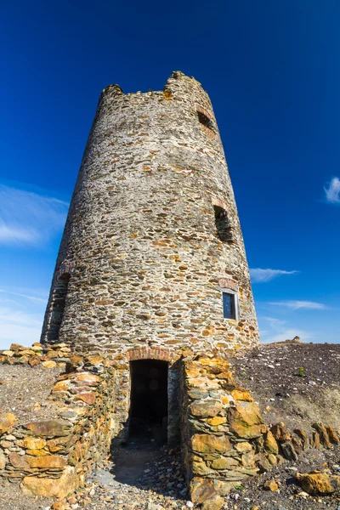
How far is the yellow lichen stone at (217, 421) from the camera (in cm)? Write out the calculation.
Opposite edges: (206, 423), (226, 418)
Actual size ≈ 37.0 cm
Size in pixels = √((226 − 206)² + (423 − 418)²) = 21 px
Focal length ≈ 300 px
Depth = focal length × actual size / size in pixels = 300 × 37.0 / 21 = 528.6 cm
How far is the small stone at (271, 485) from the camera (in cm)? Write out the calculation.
Opposite edges: (263, 486), (279, 486)
Actual size ≈ 25.1 cm
Size in pixels = 279 − 263 = 16 px
Depth = focal length × actual size / size in pixels = 300 × 25.1 / 16 = 470.6 cm
